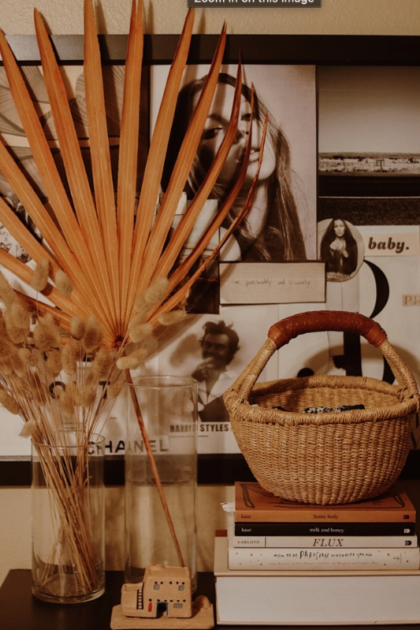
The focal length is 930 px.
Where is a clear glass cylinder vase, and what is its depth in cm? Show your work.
Pixel: (160, 475)
Edges: (158, 563), (163, 376)
Span in the image = √((163 − 158)² + (563 − 376)²) = 187 px
Physical span ≈ 22.5 cm
Depth = focal length × physical span ÷ span in the image = 930 × 22.5 ÷ 187 = 111.9 cm
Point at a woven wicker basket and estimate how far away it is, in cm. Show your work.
Pixel: (323, 435)
Edges: (230, 415), (410, 424)
Span in the image = √((410 − 230)² + (424 − 415)²) = 180 px
Physical span ≈ 20.0 cm
Depth = focal length × physical span ÷ span in the image = 930 × 20.0 ÷ 180 = 103.3 cm
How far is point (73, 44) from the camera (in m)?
1.168
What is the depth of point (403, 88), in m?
1.196
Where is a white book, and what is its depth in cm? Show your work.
Pixel: (322, 542)
Edges: (229, 542), (417, 542)
Span in the image = 417 − 229 = 188 px
Physical span ≈ 20.8 cm
Depth = focal length × physical span ÷ span in the image = 930 × 20.8 ÷ 188 = 102.9 cm
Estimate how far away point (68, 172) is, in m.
1.144
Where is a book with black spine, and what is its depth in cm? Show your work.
Pixel: (325, 528)
Edges: (235, 528), (414, 528)
Span in the image = 414 − 235 = 179 px
Physical span ≈ 19.9 cm
Depth = focal length × physical span ÷ span in the image = 930 × 19.9 ÷ 179 = 103.4 cm
